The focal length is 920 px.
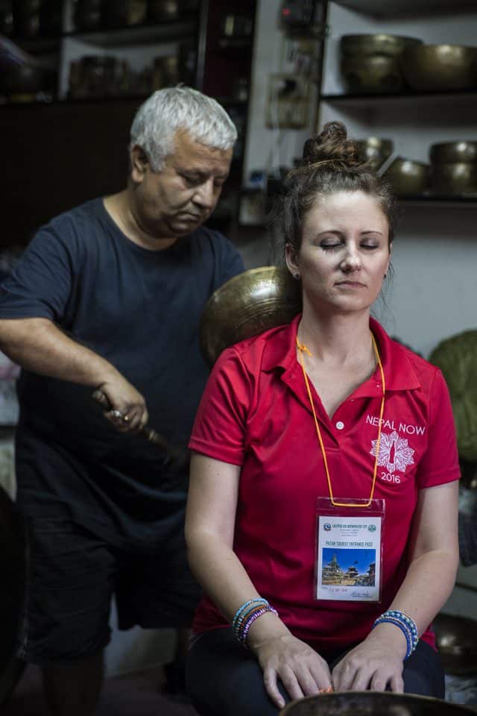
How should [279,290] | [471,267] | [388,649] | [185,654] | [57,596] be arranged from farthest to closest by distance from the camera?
[471,267] > [185,654] > [57,596] > [279,290] > [388,649]

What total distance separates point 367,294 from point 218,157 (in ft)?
2.08

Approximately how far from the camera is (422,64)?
3.01 metres

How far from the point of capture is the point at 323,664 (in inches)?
49.7

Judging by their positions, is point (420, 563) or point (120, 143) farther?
point (120, 143)

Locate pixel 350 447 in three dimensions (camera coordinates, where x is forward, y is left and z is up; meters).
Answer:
(1.41, -0.17, -0.14)

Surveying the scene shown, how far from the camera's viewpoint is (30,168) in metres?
4.69

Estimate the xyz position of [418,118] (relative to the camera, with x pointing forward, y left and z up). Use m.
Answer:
(3.39, -0.66, 0.88)

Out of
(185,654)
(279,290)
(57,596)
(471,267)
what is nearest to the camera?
(279,290)

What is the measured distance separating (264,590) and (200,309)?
82 cm

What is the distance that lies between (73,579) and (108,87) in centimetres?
293

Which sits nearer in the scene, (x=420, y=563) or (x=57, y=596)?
(x=420, y=563)

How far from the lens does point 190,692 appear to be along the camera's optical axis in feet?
4.64

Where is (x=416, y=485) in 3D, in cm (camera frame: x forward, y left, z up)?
(145, -28, -20)

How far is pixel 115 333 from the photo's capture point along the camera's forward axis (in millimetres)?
1989

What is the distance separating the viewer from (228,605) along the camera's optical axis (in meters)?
1.35

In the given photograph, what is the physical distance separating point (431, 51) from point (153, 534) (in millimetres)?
1822

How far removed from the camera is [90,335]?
1970 millimetres

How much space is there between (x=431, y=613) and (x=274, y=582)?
24 centimetres

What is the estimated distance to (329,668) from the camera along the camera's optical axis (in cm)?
133

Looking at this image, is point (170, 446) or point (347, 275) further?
point (170, 446)

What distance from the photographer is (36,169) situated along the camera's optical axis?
4.66 m

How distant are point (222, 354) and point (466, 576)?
1344 millimetres
